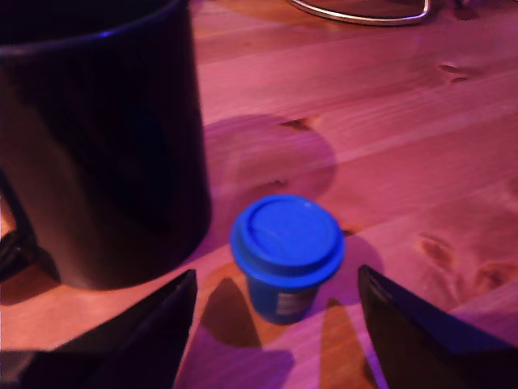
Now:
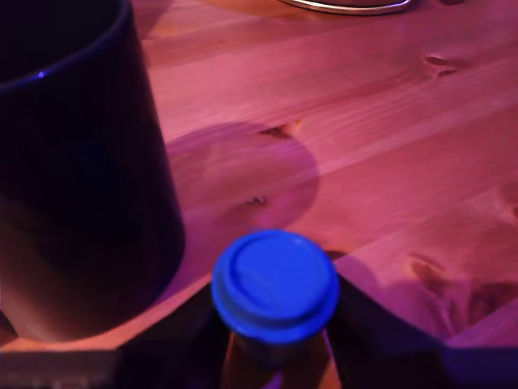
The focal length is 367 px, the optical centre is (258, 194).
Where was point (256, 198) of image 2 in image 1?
[277, 180]
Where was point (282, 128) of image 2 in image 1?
[302, 121]
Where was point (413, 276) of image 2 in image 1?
[423, 253]
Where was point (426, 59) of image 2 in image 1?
[440, 66]
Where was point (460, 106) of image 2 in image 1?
[471, 109]
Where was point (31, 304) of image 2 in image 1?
[81, 245]
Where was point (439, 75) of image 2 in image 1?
[452, 81]
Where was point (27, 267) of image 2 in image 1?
[85, 206]
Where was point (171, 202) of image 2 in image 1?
[205, 170]
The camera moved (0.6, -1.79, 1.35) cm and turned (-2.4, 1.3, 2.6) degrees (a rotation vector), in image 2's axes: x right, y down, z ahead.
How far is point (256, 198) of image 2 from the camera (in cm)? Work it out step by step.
Same point in image 1: (277, 180)
Lens distortion: small
With the camera's turn undone = (277, 180) rotated by (2.4, -1.3, -2.6) degrees = (268, 164)
Disparity in y = 164 - 198 = -34 px
Pixels from centre = 164 - 194 = -30 px
Depth = (focal length * move down - pixels from centre * move ahead) / disparity = (367 * (-1.79) - (-30) * 1.35) / (-34) = (-656.93 - (-40.5)) / (-34) = -616.43 / (-34) = 18.1 cm
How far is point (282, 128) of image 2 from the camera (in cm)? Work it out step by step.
Same point in image 1: (302, 121)
Lens distortion: small
With the camera's turn undone = (302, 121) rotated by (2.4, -1.3, -2.6) degrees = (290, 103)
Disparity in y = 103 - 128 = -25 px
Pixels from centre = 103 - 194 = -91 px
Depth = (focal length * move down - pixels from centre * move ahead) / disparity = (367 * (-1.79) - (-91) * 1.35) / (-25) = (-656.93 - (-122.85)) / (-25) = -534.08 / (-25) = 21.4 cm
